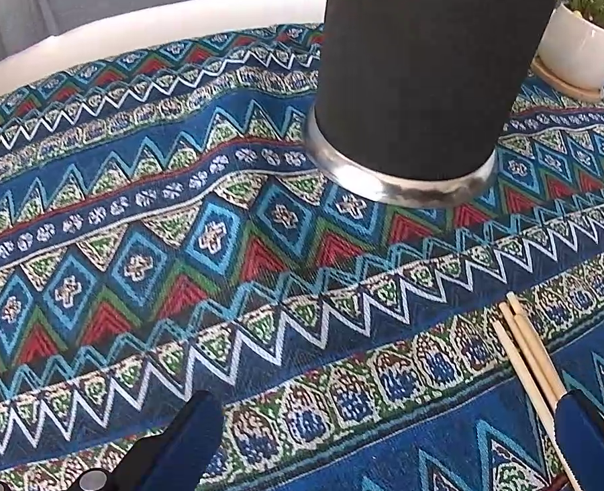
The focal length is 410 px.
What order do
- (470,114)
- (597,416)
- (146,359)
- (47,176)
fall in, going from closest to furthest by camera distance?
(597,416) < (146,359) < (470,114) < (47,176)

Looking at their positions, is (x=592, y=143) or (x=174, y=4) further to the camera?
(x=174, y=4)

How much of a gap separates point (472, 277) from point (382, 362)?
6.0cm

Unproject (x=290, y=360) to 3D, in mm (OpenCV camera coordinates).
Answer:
(-5, 42, 149)

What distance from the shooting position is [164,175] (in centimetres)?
21.3

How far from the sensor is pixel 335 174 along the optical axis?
21.1 centimetres

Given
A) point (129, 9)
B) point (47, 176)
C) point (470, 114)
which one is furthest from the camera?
point (129, 9)

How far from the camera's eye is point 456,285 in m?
0.171

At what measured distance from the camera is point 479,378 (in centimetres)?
14.3

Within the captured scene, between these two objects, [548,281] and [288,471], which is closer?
[288,471]

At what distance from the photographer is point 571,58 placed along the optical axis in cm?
28.2

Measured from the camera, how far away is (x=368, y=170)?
20.2cm

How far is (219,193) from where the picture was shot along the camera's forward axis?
0.638ft

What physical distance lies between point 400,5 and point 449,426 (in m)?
0.160

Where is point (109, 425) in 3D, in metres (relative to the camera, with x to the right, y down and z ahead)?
(-0.076, 0.064, 0.133)

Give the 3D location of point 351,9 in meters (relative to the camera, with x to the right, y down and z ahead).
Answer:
(0.016, -0.100, 0.155)

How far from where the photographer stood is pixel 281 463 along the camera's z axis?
0.127 meters

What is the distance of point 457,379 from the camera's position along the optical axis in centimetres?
14.4

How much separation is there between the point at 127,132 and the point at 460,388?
0.764 ft

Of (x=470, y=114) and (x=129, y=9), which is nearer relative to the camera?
(x=470, y=114)

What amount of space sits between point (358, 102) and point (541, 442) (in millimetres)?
165

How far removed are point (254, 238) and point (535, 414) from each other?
0.452 ft

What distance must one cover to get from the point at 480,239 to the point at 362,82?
9.5 centimetres
